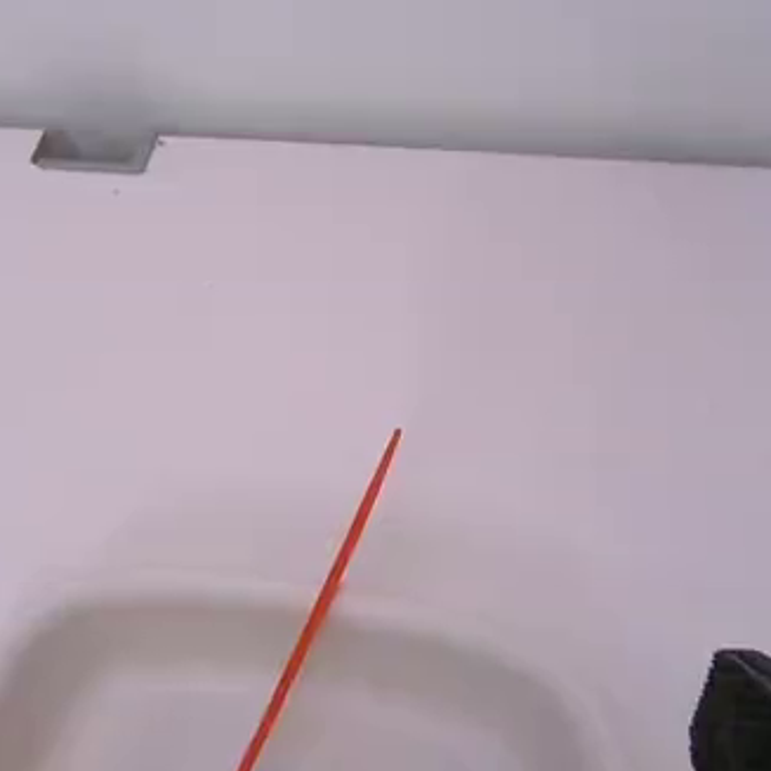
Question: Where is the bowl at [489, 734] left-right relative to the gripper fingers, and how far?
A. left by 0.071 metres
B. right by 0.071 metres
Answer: B. right by 0.071 metres

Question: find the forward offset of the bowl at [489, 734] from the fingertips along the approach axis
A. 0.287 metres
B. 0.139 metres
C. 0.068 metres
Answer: B. 0.139 metres

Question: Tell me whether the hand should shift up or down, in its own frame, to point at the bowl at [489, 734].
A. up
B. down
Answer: B. down

